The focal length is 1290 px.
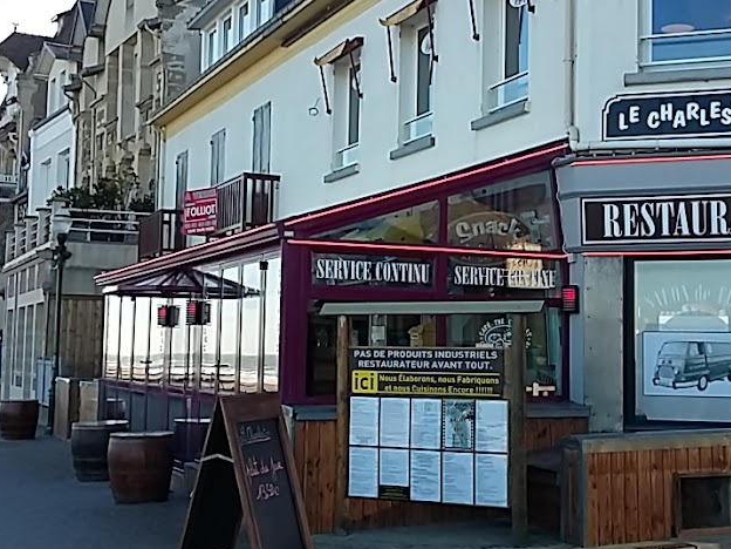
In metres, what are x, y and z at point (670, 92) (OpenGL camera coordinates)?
(2.97, 1.77, -12.37)

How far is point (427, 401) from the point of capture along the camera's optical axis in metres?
11.0

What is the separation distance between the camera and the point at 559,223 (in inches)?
518

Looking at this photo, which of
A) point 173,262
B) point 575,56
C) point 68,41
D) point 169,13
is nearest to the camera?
point 575,56

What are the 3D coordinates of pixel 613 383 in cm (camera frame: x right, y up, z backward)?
(240, -105, -1243)

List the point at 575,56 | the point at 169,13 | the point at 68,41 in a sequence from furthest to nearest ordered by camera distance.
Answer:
the point at 68,41
the point at 169,13
the point at 575,56

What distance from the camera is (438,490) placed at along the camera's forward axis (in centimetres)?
1087

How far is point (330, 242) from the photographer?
1308cm

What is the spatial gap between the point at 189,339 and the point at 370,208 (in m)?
3.62

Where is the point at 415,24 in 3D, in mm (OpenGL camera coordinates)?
(655, 3300, -16938)

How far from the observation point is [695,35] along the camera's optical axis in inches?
492

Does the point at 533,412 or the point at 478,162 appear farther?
the point at 478,162

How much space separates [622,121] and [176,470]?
7218 mm

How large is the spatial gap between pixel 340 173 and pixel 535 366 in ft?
20.8

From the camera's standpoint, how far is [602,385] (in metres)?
12.5

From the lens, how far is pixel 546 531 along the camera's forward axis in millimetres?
11097

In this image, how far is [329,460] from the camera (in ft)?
37.5

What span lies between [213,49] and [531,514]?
60.5 ft

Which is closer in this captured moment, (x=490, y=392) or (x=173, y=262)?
(x=490, y=392)

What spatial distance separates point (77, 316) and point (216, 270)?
1281 cm

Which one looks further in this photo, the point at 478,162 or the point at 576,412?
the point at 478,162

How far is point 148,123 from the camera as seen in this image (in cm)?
3180

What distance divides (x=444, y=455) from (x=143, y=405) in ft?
29.2
